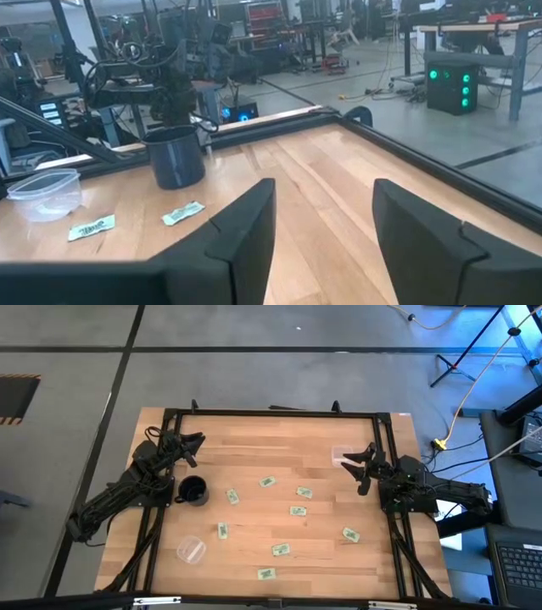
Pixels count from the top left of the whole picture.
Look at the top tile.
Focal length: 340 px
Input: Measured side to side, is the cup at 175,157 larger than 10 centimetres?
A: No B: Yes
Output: A: No
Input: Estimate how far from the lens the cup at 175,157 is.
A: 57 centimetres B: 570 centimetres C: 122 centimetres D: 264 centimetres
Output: A: 57 centimetres
